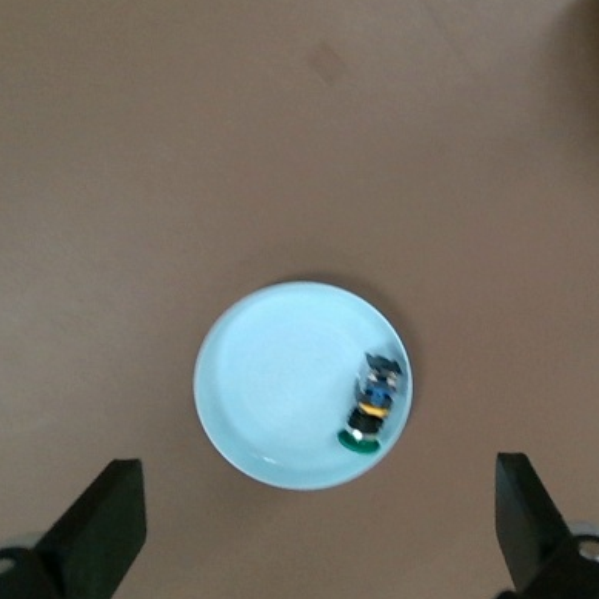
Distance from the fingertips to the light blue plate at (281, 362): 36.5 cm.
